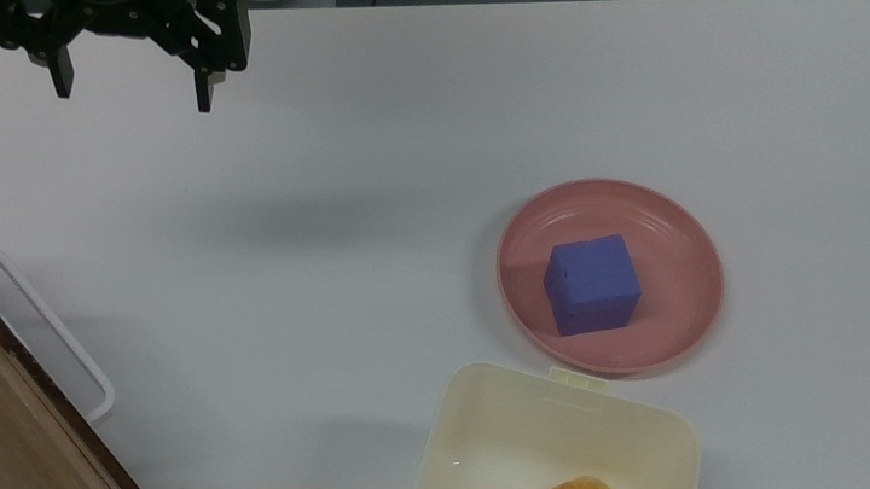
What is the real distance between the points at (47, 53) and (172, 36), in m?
0.083
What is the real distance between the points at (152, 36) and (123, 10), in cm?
2.3
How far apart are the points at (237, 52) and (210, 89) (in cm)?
4.7
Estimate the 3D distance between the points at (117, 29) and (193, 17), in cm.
4.6
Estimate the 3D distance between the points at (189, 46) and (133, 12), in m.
0.042
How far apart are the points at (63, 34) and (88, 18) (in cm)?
2.6
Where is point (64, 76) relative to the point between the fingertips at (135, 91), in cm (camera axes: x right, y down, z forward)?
-4.2, -0.6, -1.2
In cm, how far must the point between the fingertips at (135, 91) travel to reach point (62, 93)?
4.6
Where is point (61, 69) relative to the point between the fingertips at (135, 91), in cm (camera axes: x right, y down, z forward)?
-4.2, -0.7, -2.1
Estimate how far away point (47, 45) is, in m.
0.637
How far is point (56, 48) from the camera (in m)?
0.640
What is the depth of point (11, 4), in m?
0.609
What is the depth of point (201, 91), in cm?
66.5
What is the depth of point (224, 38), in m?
0.618
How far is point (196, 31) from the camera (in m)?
0.643
